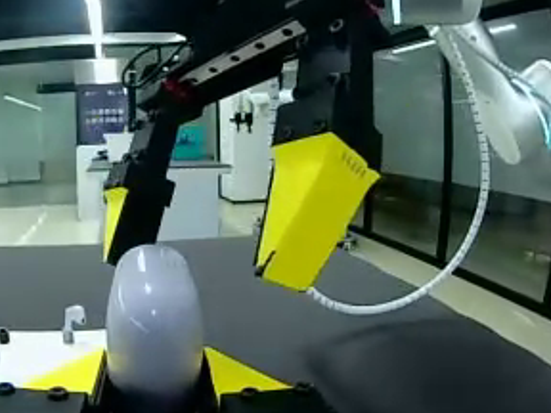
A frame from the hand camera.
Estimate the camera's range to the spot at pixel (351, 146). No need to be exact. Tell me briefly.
Approximately 10 cm.
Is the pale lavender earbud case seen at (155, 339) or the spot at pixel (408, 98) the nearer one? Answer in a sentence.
The nearer one is the pale lavender earbud case seen at (155, 339).
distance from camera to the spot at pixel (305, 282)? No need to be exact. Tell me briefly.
Approximately 11 cm.
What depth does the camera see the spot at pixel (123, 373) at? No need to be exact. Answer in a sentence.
Its depth is about 9 cm.
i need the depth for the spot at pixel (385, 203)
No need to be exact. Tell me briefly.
Around 343 cm.
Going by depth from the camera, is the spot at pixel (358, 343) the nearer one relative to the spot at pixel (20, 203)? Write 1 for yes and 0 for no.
1
